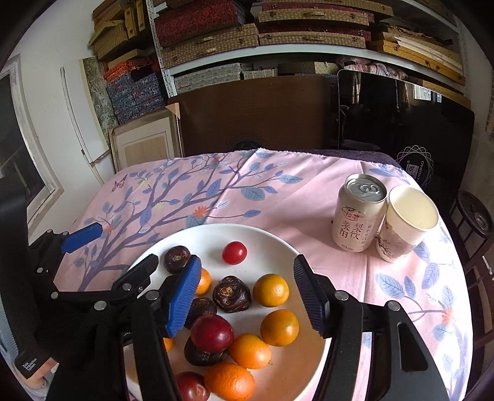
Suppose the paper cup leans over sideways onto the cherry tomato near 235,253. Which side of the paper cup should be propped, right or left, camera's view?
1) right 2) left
2
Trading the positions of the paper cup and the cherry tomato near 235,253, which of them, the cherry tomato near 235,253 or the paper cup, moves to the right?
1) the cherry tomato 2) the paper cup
1
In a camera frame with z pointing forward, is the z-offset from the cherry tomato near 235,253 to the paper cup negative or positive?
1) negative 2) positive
1
